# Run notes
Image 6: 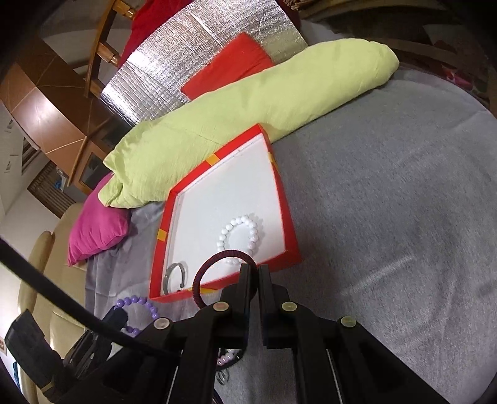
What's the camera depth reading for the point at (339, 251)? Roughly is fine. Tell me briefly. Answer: Around 16 cm.
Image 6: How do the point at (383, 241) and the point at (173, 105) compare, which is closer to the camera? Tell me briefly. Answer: The point at (383, 241) is nearer the lens.
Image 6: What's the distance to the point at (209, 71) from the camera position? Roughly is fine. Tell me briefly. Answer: It's roughly 64 cm from the lens.
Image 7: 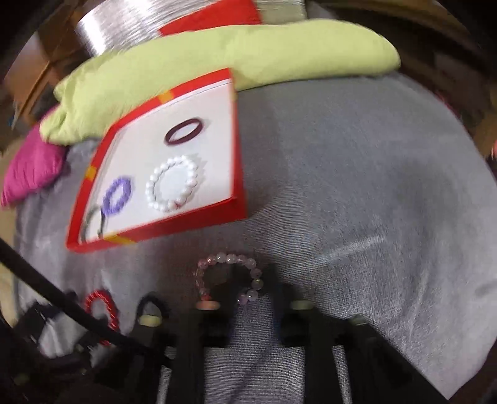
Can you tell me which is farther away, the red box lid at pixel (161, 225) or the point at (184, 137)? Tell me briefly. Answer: The point at (184, 137) is further away.
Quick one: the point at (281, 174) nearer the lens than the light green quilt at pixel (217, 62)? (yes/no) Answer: Yes.
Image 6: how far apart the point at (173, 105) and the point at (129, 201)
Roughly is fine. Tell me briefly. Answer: About 62 cm.
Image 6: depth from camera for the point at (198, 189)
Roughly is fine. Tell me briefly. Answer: Close to 39 cm.
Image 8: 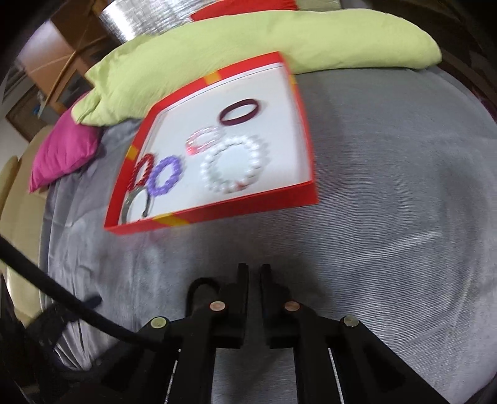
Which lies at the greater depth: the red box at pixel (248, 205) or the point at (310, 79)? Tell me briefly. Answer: The point at (310, 79) is more distant.
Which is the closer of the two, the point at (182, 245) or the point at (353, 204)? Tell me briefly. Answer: The closer one is the point at (353, 204).
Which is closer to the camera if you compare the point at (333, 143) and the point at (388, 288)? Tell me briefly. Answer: It's the point at (388, 288).
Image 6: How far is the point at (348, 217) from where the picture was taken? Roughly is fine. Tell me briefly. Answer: Looks like 18 cm.
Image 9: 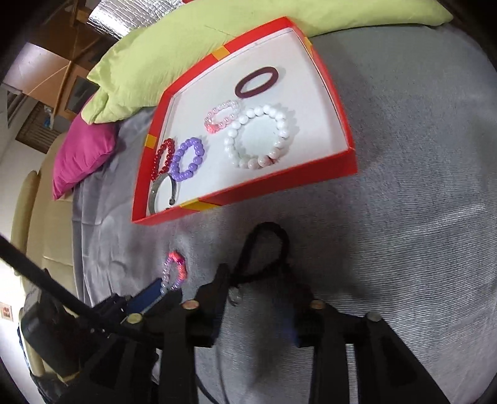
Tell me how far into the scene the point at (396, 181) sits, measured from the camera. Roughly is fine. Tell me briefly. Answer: The camera is 10 cm from the point at (396, 181).
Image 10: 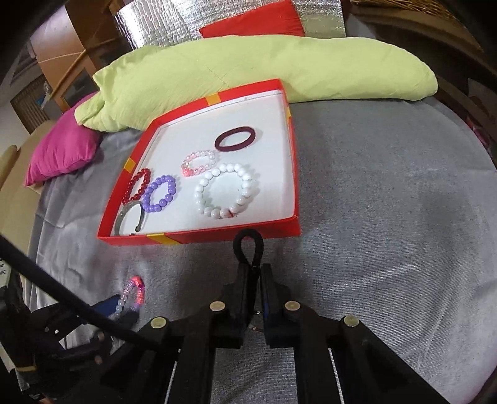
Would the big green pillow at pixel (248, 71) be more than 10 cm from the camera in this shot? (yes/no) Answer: Yes.
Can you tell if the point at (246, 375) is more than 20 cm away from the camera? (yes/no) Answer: No.
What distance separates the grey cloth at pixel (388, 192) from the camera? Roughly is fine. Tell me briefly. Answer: Around 15 cm.
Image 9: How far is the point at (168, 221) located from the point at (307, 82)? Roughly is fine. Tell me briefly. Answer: Roughly 21 cm.
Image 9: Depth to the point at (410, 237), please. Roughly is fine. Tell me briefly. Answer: Depth: 9 cm.
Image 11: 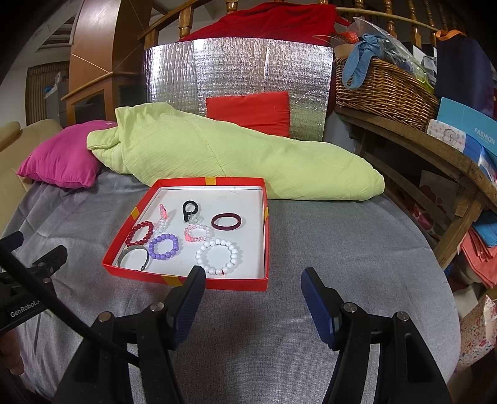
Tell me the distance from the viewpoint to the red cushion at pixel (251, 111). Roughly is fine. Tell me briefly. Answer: 80 cm.
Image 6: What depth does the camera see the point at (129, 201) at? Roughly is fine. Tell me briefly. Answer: Roughly 47 cm.
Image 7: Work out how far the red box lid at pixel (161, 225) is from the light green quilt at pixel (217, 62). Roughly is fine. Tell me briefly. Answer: Around 28 cm, point to point.
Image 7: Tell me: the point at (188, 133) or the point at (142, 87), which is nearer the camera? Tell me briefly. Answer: I'd say the point at (188, 133).
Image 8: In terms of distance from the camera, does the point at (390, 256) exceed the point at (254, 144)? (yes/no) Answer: No.
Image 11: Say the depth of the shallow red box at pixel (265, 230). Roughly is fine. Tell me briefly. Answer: Close to 31 cm.
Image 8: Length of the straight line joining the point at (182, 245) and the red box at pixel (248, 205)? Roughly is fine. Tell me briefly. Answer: I'd say 8 cm.
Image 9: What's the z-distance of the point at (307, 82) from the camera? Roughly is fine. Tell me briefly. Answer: It's 14 cm away.
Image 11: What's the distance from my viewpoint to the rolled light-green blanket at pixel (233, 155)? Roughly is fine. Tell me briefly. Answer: About 42 cm from the camera.
